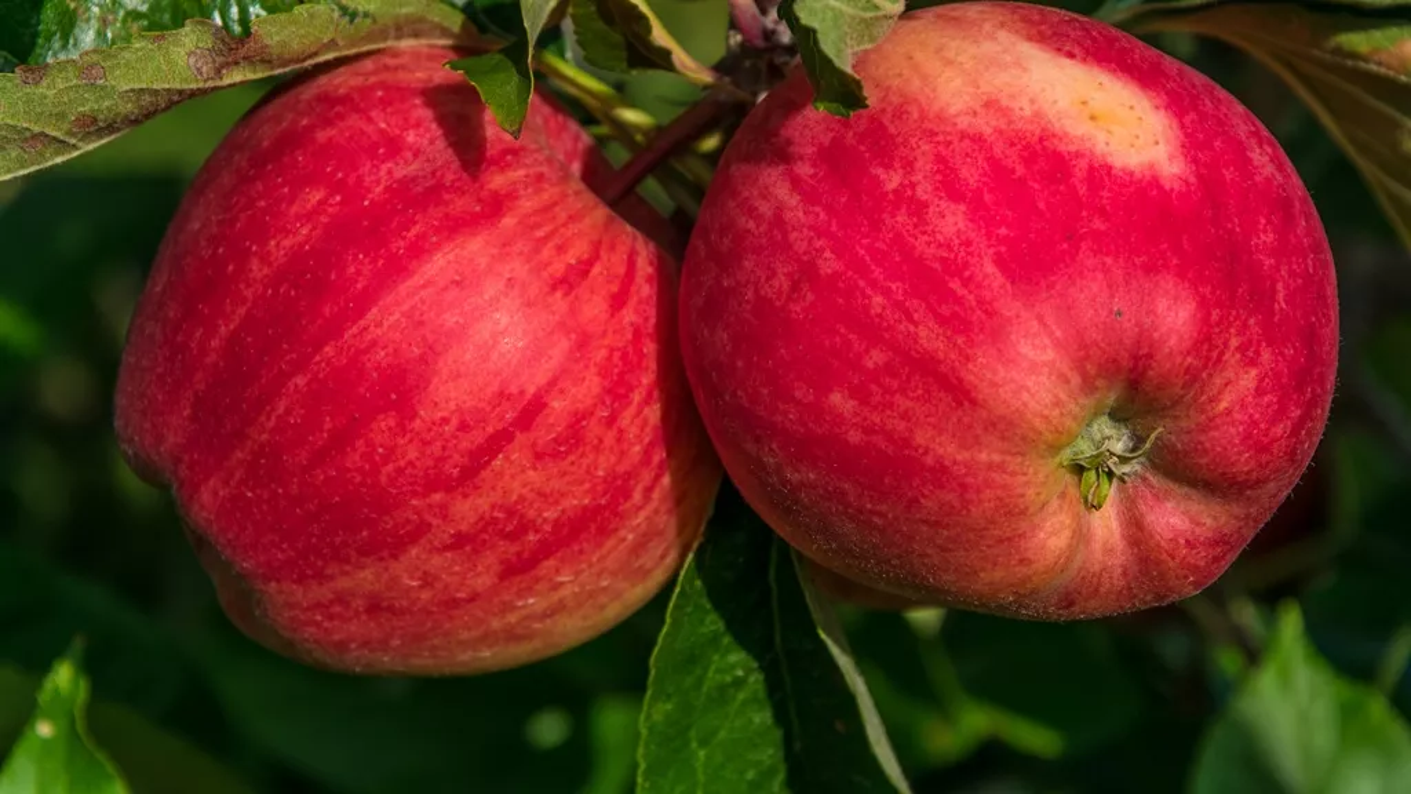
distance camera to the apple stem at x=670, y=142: 269 millimetres.
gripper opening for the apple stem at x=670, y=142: 3 millimetres.
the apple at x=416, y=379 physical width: 69 millimetres.
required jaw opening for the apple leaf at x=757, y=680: 36 millimetres.
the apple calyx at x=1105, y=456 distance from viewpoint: 241 millimetres.
